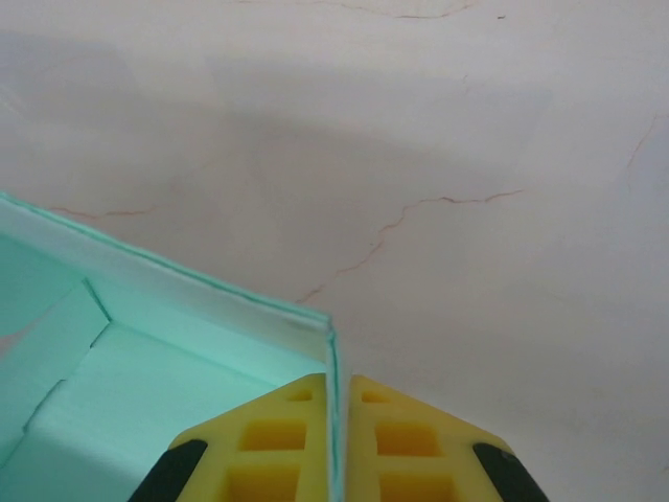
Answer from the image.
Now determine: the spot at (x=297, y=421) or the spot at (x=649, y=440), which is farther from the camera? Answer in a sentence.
The spot at (x=649, y=440) is farther.

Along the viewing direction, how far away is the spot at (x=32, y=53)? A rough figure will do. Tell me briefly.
33 centimeters.

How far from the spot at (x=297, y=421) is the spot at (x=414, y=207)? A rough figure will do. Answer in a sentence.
They're about 19 centimeters apart.

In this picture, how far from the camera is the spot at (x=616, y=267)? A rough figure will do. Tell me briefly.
22 centimeters.

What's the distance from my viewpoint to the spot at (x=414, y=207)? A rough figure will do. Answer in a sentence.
The camera is 25 centimeters from the spot at (x=414, y=207).

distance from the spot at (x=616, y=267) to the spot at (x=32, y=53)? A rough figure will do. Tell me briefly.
Estimated: 45 centimeters.

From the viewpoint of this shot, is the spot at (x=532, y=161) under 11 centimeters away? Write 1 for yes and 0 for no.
0

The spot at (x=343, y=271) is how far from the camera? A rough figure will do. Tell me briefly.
Estimated at 23 centimeters.

